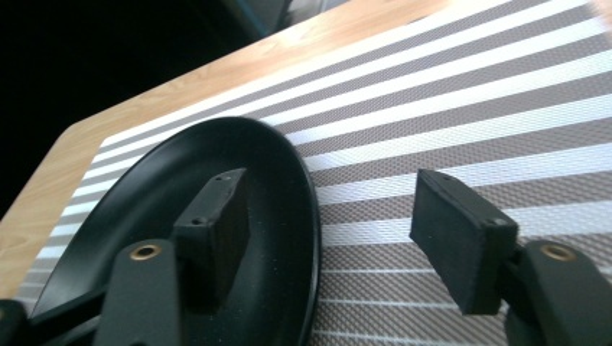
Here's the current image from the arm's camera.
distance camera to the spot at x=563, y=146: 121 mm.
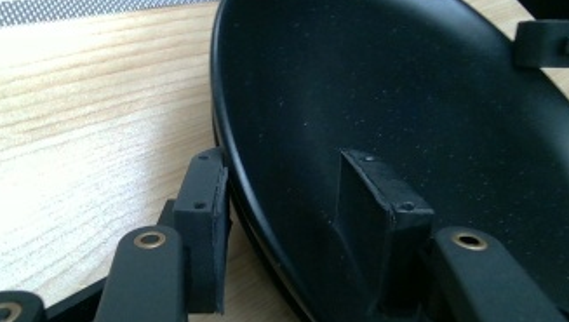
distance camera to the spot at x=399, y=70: 207 mm.
